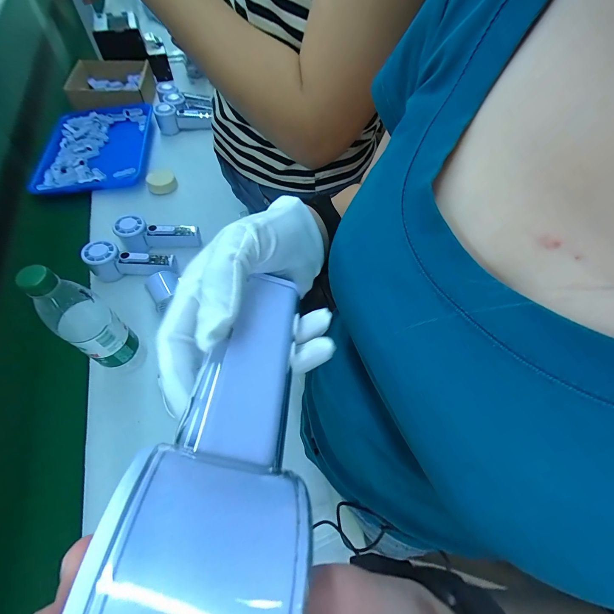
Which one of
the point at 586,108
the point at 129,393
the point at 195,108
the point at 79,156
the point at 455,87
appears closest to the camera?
the point at 586,108

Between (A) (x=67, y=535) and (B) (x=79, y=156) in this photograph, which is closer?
(B) (x=79, y=156)

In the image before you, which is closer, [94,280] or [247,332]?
[247,332]

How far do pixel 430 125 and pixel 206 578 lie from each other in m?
0.20

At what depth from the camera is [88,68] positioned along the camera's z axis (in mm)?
929

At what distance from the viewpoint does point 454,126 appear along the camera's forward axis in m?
0.14

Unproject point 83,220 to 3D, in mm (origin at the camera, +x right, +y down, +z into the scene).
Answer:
(-582, -225, 814)

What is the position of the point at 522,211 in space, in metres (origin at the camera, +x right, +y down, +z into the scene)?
(0.084, -0.037, 0.122)

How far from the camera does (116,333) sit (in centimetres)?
42.9

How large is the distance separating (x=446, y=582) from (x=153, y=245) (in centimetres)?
66.9

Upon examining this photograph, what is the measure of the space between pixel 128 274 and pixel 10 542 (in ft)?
2.68

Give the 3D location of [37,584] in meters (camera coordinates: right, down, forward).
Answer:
(-0.690, 0.711, 0.800)

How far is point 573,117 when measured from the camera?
11.8 centimetres

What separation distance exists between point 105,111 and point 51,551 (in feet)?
3.99

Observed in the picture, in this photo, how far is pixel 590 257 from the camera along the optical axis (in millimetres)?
107

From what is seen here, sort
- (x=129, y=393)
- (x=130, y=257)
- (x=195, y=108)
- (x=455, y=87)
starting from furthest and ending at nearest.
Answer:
1. (x=195, y=108)
2. (x=130, y=257)
3. (x=129, y=393)
4. (x=455, y=87)

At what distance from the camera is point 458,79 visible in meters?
0.15

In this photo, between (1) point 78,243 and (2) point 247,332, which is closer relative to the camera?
(2) point 247,332

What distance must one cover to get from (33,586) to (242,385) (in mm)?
1158

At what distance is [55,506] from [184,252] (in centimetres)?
85.5

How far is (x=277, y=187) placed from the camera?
1.473 ft

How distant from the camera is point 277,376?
0.462ft

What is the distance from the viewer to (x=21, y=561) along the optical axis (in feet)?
2.62
